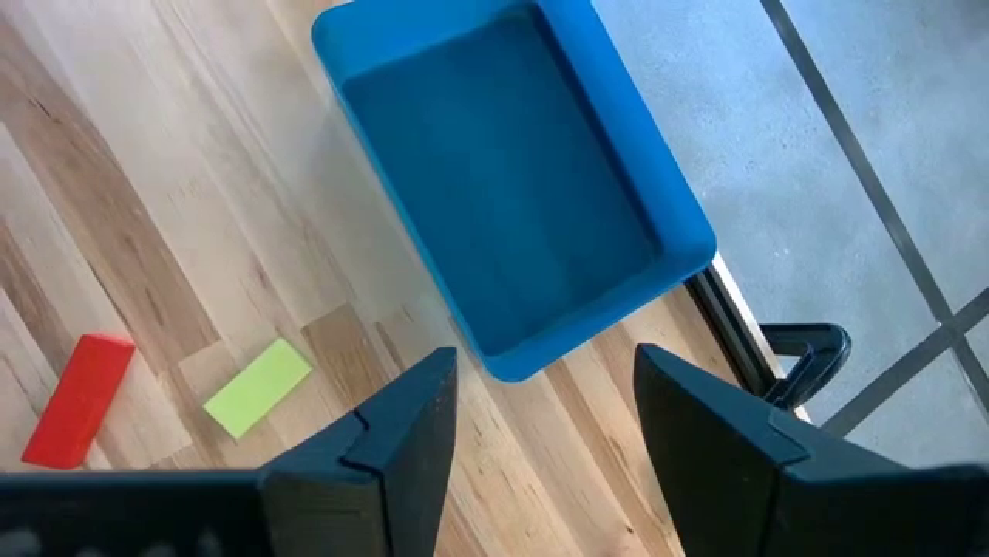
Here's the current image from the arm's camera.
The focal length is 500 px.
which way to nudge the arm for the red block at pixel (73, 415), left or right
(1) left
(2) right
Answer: 1
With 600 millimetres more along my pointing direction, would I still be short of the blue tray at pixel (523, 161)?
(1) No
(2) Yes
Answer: 1
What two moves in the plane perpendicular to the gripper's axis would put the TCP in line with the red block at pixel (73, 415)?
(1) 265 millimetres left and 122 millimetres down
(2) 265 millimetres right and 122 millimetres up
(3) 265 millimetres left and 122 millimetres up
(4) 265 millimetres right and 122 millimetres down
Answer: 1
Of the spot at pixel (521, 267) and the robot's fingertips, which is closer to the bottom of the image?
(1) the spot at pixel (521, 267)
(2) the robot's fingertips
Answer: 2
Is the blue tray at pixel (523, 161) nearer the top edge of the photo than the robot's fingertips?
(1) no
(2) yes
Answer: 2
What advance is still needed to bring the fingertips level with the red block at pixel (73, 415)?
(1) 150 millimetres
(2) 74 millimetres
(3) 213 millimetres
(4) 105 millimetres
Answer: 1
